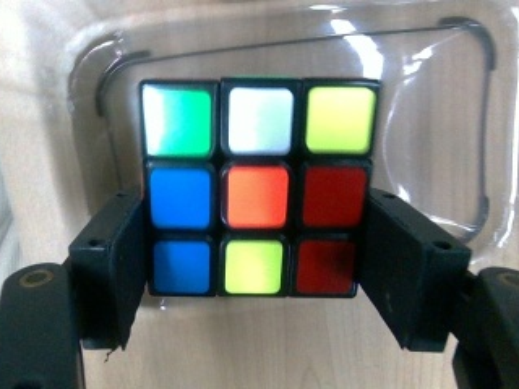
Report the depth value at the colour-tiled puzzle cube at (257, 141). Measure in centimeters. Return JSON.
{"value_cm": 8.6}
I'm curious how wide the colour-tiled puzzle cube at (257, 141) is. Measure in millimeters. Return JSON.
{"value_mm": 56}
